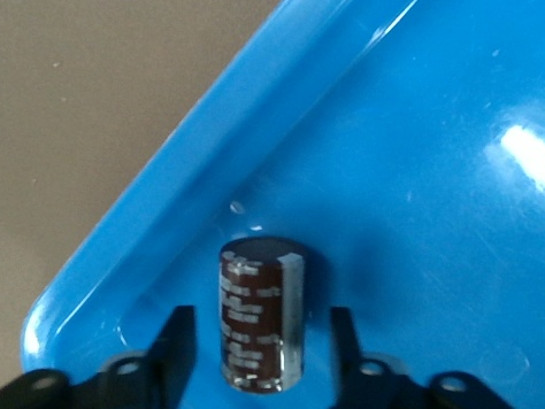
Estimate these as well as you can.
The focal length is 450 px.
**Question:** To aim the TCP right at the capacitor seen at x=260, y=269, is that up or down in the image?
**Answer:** Up from the camera's view.

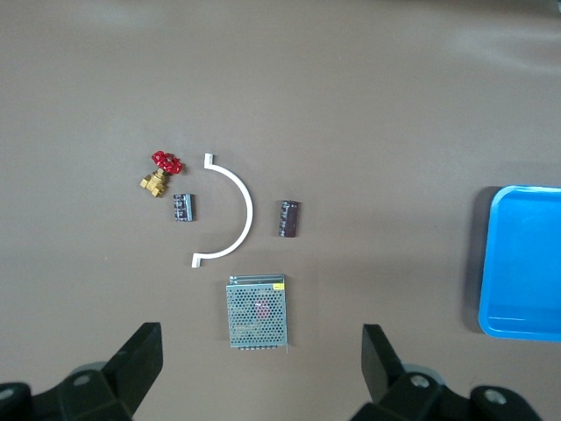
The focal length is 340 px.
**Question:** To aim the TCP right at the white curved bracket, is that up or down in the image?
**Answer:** Up from the camera's view.

